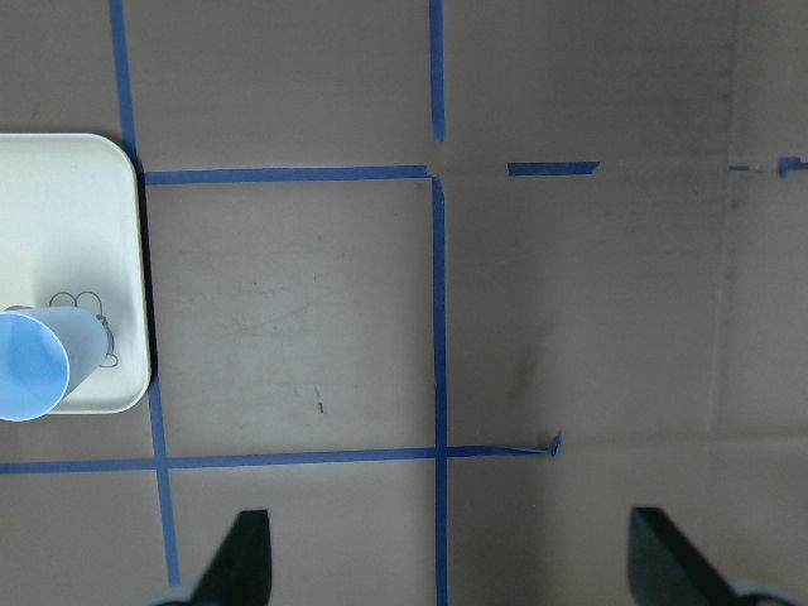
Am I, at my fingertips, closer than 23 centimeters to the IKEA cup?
no
